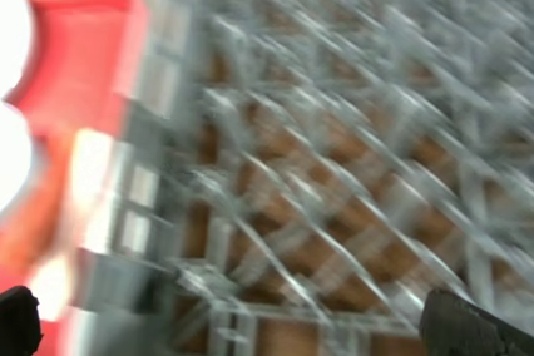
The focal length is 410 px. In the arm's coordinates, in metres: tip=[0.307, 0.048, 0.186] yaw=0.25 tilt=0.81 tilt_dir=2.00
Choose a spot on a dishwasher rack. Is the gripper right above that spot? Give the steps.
Dishwasher rack: at (365, 59)
Where the gripper would land: (282, 314)
Offset right in the image ~ 0.072 m
Offset up in the image ~ 0.189 m
Image right, in the arm's axes = (cos(yaw), sin(yaw)) = (cos(0.25), sin(0.25)) = (0.969, 0.247)
Image up, in the arm's axes = (-sin(yaw), cos(yaw)) = (-0.247, 0.969)
Move = offset right * image right + offset up * image up = 0.072 * (0.969, 0.247) + 0.189 * (-0.247, 0.969) = (0.023, 0.201) m
Goal = tip + move = (0.307, 0.048) + (0.023, 0.201) = (0.330, 0.249) m
Length of the move = sqrt(0.023**2 + 0.201**2) = 0.202 m
Lined up (within 0.02 m)? 0.202 >= 0.02, so no
